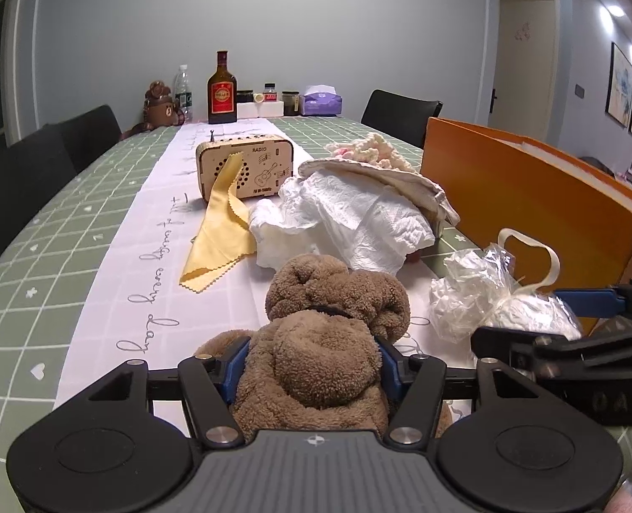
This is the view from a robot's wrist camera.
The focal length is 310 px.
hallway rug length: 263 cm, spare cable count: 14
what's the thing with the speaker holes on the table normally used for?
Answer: listening to broadcasts
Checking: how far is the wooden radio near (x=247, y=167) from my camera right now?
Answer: It's about 35.3 cm away.
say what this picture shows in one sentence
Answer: a black gripper is holding a fuzzy brown plush over a long table with assorted items on it.
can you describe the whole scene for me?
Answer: a long table with a green checked cover and a white runner stretches away from the camera, with a radio, a yellow cloth, crumpled white material and a big orange box-like item on it. a black gripper holds a brown plush up close, while bottles and jars stand at the far end. dark chairs sit around the table, with a plain grey wall and a door behind.
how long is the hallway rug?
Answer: the hallway rug is 263 cm long.
